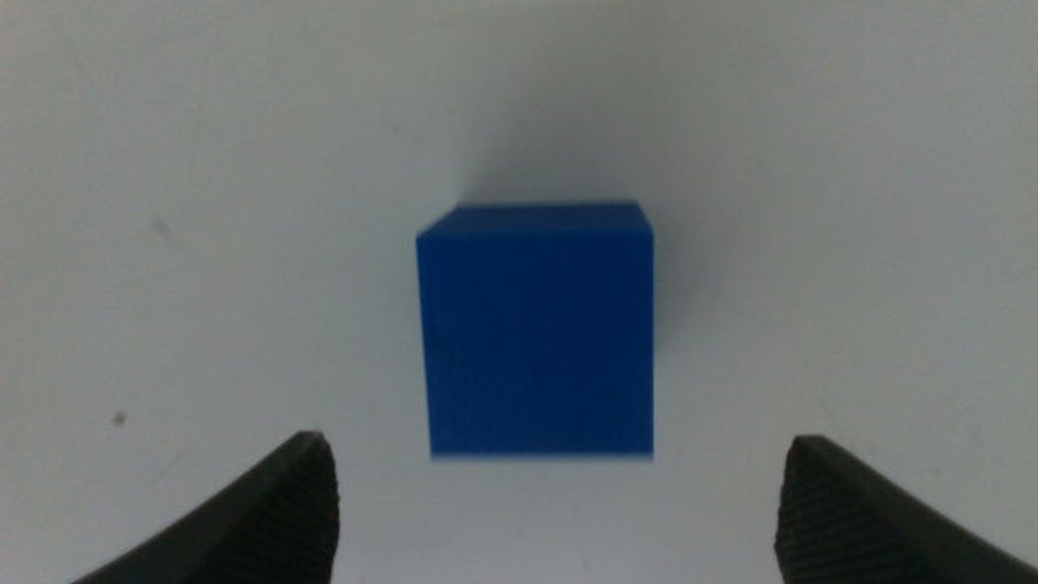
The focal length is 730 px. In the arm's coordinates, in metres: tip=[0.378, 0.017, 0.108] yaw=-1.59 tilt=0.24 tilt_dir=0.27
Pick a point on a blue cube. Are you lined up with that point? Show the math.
Blue cube: at (536, 270)
Where the gripper would land: (558, 425)
Gap right in the image: about -0.005 m
Gap up in the image: about 0.034 m
Image right, in the arm's axes = (cos(yaw), sin(yaw)) = (cos(-1.59), sin(-1.59)) = (-0.019, -1.000)
Image up, in the arm's axes = (-sin(yaw), cos(yaw)) = (1.000, -0.019)
Move = gap right * image right + gap up * image up = -0.005 * (-0.019, -1.000) + 0.034 * (1.000, -0.019) = (0.034, 0.004) m
New position = tip + move = (0.378, 0.017) + (0.034, 0.004) = (0.412, 0.021) m
Length of the move = sqrt(0.034^2 + 0.004^2) = 0.034 m
Lined up (within 0.02 m)? 0.034 >= 0.02, so no
